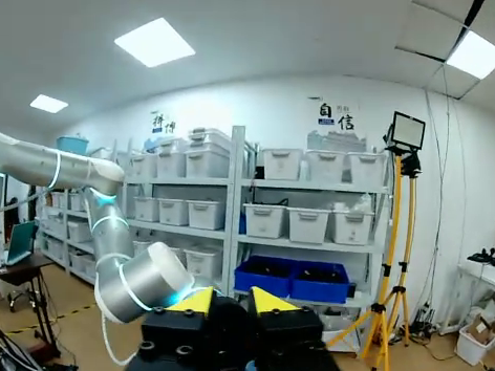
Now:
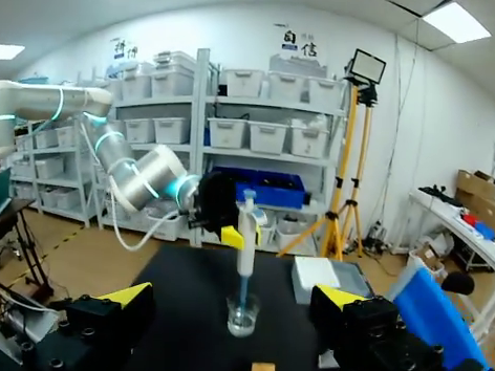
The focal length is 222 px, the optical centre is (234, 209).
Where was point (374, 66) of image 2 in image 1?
[414, 129]
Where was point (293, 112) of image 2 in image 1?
[334, 195]
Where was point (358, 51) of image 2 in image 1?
[396, 115]
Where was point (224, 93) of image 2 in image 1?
[262, 176]
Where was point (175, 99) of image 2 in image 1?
[210, 180]
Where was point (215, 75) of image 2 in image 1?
[252, 156]
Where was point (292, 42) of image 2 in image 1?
[328, 116]
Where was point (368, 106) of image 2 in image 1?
[412, 177]
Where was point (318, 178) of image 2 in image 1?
[363, 266]
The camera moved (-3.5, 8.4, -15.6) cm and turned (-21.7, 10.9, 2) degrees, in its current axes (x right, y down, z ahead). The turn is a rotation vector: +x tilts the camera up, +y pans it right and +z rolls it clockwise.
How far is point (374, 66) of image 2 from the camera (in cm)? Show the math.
Match in image 1: (414, 129)
Lens distortion: too large to triangulate
Depth: about 108.3 cm
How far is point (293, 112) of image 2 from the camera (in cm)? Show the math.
Match in image 1: (334, 195)
Lens distortion: too large to triangulate
Depth: about 187.6 cm
